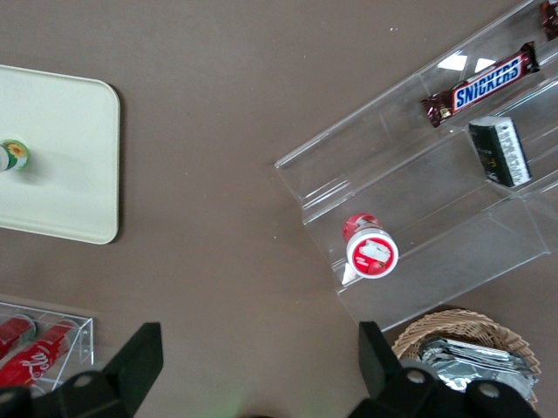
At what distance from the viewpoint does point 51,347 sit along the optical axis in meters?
0.556

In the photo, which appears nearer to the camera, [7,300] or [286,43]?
[286,43]

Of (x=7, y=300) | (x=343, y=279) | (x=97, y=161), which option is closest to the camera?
(x=343, y=279)

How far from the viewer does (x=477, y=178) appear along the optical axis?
467 mm

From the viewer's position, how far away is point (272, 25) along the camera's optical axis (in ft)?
1.532

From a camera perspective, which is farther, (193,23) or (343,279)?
(193,23)

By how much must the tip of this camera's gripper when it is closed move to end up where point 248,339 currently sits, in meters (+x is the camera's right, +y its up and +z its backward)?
(-0.054, -0.184, -0.458)

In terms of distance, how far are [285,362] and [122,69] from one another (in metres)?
0.566

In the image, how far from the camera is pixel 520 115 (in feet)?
1.523

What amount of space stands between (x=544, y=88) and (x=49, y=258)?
2.713 ft

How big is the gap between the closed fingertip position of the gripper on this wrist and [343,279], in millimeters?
284

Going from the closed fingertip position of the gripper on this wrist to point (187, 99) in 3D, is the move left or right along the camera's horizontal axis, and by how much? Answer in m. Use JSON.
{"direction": "left", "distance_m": 0.135}

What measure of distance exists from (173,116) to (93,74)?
0.438 ft

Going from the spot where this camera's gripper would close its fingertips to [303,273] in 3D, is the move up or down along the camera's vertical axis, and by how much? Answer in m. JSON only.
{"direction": "down", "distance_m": 0.054}

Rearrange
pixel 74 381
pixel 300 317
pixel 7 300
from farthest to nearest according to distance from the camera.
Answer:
pixel 7 300, pixel 300 317, pixel 74 381

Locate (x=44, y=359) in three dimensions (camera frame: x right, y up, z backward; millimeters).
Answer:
(-386, -242, -537)

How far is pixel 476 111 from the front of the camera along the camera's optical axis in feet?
1.476

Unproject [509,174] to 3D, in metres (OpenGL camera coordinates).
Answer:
(0.245, 0.038, -0.360)

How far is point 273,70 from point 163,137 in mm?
197

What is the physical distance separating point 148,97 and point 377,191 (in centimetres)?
36.9

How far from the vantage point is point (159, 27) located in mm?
479

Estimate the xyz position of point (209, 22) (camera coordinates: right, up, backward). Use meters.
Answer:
(-0.104, 0.266, -0.472)

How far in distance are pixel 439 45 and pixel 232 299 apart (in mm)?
508

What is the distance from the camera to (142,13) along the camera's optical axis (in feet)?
1.560

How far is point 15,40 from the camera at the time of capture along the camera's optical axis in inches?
19.61

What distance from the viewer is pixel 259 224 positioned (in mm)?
550
